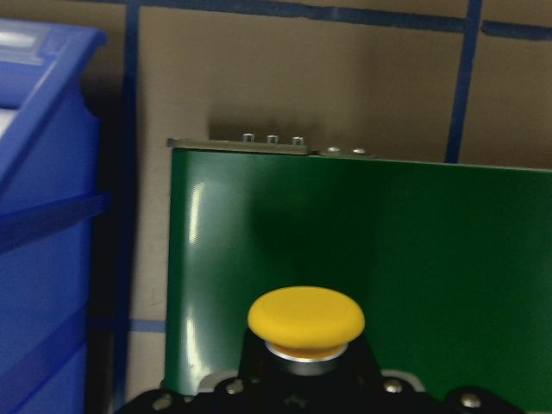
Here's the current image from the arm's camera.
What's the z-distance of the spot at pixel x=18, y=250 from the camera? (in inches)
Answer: Depth: 7.9 inches.
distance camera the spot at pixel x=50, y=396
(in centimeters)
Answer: Around 26.0 centimeters.
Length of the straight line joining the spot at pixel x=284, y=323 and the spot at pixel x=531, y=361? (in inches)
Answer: approx 7.8 inches
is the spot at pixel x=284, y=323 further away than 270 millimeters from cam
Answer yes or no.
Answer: no
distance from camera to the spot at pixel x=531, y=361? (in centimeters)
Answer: I'd estimate 24.6 centimeters.
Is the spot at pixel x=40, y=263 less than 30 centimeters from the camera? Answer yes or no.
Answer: yes
